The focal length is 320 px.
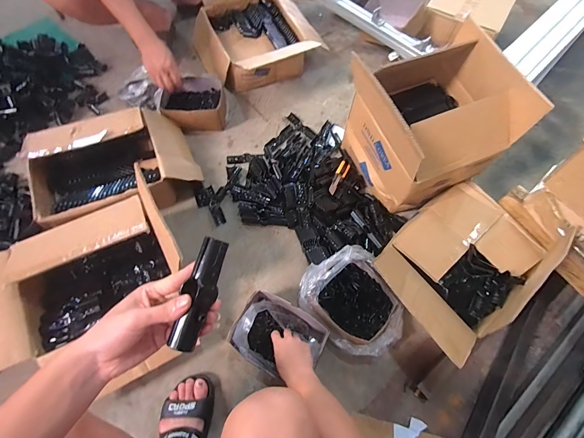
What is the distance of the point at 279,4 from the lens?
1177mm

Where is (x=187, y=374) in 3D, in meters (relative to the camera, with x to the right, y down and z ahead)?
(-0.253, 0.379, 0.780)

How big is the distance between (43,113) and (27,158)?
0.28m

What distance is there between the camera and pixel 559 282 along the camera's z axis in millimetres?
920

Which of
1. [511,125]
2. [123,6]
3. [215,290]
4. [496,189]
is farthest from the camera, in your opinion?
[496,189]

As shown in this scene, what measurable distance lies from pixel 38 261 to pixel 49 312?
6.09 inches

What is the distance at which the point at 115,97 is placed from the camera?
3.703 feet

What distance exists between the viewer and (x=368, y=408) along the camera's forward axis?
2.504 ft

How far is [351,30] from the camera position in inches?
53.38

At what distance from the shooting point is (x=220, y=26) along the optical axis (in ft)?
3.88

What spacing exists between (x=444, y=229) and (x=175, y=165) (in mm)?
751

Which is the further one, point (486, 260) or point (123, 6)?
point (123, 6)

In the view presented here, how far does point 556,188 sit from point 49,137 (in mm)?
1254

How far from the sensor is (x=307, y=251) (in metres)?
0.90

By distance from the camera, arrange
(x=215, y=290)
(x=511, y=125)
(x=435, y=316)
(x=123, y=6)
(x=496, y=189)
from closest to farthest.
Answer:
(x=215, y=290) → (x=435, y=316) → (x=511, y=125) → (x=123, y=6) → (x=496, y=189)

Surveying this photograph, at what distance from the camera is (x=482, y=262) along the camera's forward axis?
2.594ft

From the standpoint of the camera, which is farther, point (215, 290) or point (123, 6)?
point (123, 6)

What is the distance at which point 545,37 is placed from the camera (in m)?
1.06

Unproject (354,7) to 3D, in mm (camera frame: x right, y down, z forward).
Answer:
(236, -796, 1208)

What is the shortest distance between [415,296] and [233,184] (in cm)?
59.9

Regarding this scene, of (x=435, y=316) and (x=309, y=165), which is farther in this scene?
(x=309, y=165)

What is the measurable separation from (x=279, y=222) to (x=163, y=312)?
60.4 centimetres

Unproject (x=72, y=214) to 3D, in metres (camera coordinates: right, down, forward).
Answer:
(-0.539, -0.011, 0.788)
